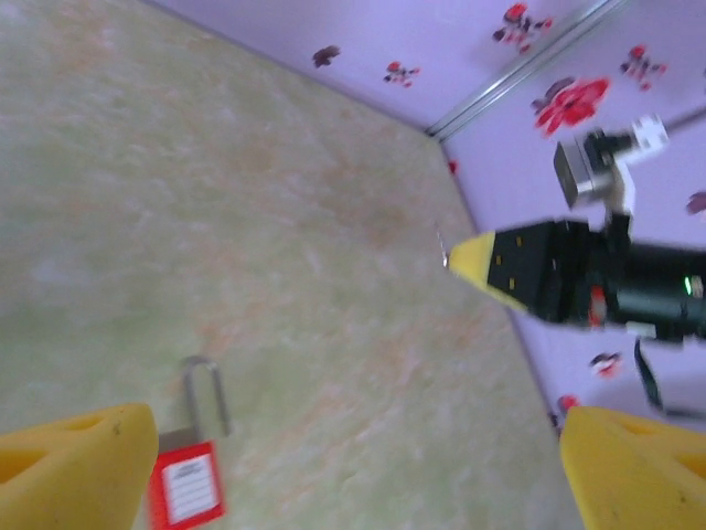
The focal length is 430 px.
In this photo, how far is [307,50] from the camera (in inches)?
23.44

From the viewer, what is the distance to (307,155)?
517mm

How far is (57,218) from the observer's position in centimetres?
29.1

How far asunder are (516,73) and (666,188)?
12.13 inches

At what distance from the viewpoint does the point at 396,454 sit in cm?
41.0

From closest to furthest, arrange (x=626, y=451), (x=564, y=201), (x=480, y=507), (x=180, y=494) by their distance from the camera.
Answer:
(x=626, y=451)
(x=180, y=494)
(x=480, y=507)
(x=564, y=201)

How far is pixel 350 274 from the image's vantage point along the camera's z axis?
0.477m

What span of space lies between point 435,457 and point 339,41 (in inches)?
21.29

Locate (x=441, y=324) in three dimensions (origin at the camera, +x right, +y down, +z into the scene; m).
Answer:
(0.115, 0.077, 0.561)

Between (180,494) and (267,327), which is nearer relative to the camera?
(180,494)

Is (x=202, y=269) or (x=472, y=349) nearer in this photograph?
(x=202, y=269)

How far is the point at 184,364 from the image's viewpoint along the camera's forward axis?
30.8cm

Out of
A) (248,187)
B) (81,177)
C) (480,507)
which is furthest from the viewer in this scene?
(480,507)

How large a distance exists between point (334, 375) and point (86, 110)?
0.303m

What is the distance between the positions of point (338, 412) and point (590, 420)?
326 millimetres

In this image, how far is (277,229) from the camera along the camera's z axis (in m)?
0.430

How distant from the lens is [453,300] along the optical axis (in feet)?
1.997

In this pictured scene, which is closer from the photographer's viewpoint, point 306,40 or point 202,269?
point 202,269

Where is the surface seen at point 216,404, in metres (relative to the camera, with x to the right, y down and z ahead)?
(-0.098, 0.101, 0.312)

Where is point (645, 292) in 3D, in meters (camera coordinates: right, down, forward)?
(0.166, 0.016, 0.244)

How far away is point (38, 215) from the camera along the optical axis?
0.283 meters

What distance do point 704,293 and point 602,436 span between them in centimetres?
22.1

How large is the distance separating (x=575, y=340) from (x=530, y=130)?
360 mm
